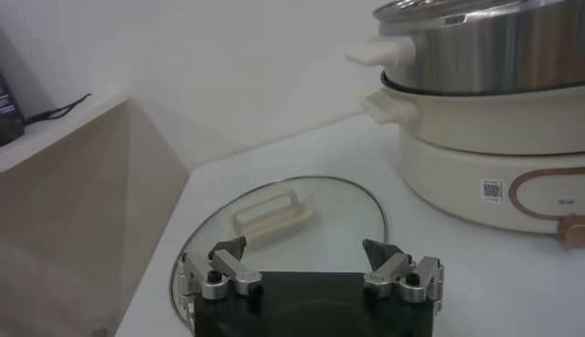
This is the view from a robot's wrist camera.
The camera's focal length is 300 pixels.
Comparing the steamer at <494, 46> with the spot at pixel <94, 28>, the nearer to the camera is the steamer at <494, 46>.
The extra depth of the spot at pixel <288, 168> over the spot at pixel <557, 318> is 33.3 centimetres.
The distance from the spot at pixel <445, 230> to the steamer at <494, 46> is 19.0 centimetres.
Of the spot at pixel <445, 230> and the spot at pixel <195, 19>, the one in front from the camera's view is the spot at pixel <445, 230>.
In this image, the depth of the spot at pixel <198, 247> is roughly 41.8 centimetres.
